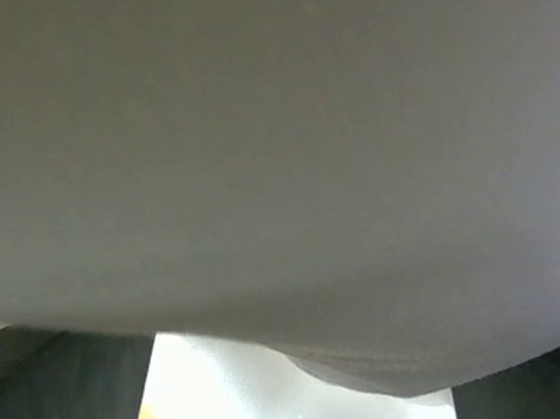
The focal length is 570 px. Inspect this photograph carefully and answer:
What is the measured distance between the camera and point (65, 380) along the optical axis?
92 mm

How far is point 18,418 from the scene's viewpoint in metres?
0.077

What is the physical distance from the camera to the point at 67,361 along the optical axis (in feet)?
0.307

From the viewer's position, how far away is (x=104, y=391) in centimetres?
11.0

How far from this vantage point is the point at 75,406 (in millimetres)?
96
